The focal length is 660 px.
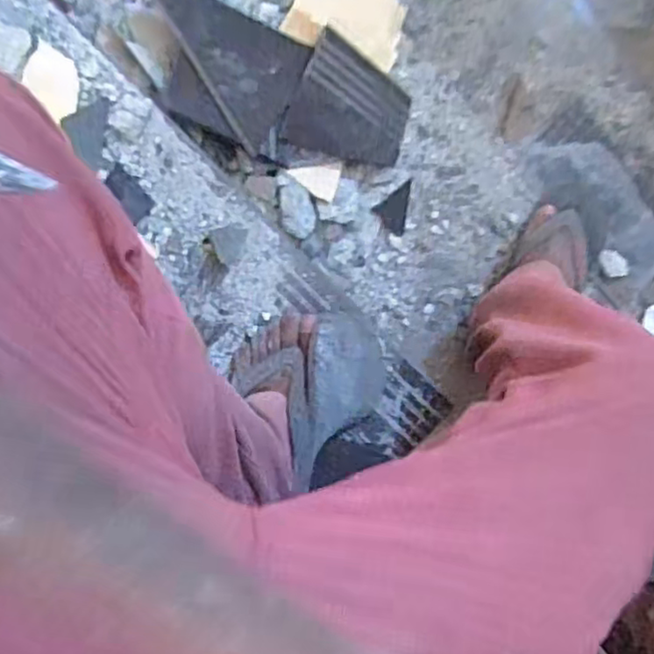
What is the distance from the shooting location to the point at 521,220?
83.7 cm

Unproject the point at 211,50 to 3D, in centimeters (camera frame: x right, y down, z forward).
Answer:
(-10.5, -25.3, 67.3)

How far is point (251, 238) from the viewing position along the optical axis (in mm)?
646

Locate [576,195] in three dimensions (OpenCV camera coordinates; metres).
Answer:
(0.306, -0.155, 0.816)

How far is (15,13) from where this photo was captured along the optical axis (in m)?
0.611

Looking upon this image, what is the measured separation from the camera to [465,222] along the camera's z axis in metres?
0.839

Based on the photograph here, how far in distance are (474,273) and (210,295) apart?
356 millimetres

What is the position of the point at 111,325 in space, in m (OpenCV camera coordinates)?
(-0.097, 0.002, 0.311)

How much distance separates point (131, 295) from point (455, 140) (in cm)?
60.4

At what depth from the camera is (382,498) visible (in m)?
0.329

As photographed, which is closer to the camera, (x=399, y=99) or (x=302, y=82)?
(x=302, y=82)

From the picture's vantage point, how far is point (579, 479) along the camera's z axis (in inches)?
13.07

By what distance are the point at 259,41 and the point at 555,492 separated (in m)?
0.553

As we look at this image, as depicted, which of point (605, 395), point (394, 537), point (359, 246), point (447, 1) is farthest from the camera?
point (447, 1)

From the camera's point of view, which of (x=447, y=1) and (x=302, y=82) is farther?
(x=447, y=1)

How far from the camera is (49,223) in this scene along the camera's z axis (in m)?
0.287

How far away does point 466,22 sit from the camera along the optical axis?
39.73 inches

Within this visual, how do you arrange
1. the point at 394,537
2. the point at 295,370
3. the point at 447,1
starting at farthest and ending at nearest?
1. the point at 447,1
2. the point at 295,370
3. the point at 394,537

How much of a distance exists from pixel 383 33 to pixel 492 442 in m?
0.595

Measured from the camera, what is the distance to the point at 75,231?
0.983ft

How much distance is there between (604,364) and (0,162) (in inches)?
12.60

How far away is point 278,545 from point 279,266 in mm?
385

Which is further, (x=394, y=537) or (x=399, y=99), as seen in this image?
(x=399, y=99)
